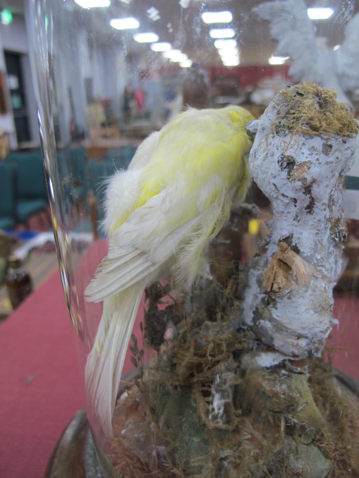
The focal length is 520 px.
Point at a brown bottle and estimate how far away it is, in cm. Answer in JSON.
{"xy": [18, 281], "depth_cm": 185.3}
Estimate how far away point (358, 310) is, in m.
1.02
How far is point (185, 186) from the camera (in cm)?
83.8
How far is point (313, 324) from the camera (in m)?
0.79
